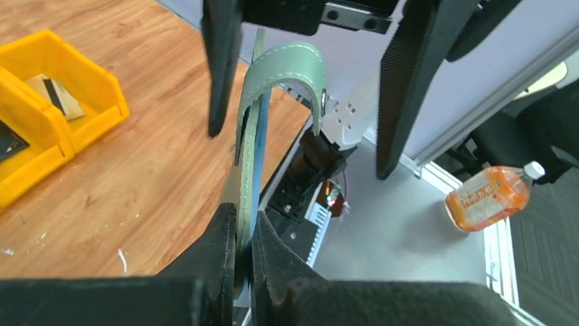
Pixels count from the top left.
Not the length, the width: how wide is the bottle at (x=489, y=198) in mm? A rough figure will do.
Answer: 110 millimetres.
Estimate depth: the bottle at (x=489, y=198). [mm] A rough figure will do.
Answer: 769 millimetres.
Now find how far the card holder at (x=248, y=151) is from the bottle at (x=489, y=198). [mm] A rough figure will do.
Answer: 829 millimetres.
